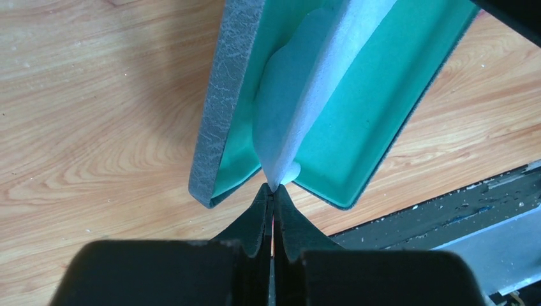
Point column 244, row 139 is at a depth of 162 millimetres.
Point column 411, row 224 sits 340 millimetres from the camera.
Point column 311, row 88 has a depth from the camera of 110 millimetres.
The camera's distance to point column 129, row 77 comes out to 149 millimetres.
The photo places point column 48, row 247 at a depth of 203 millimetres.
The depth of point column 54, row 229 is 195 millimetres.
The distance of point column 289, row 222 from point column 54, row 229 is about 195 millimetres.
